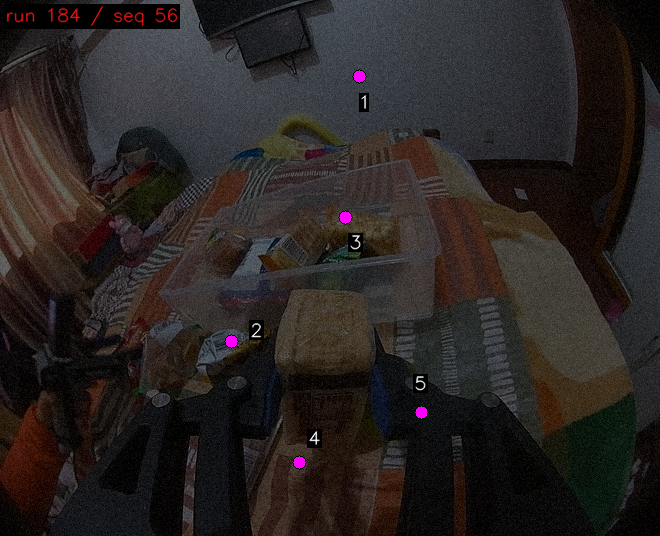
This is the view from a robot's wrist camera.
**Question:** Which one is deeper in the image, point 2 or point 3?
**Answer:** point 3

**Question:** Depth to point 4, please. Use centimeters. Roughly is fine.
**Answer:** 13 cm

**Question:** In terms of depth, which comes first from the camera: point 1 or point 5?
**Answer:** point 5

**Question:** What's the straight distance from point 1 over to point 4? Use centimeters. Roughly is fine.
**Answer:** 161 cm

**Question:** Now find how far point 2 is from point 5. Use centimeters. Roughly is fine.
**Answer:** 16 cm

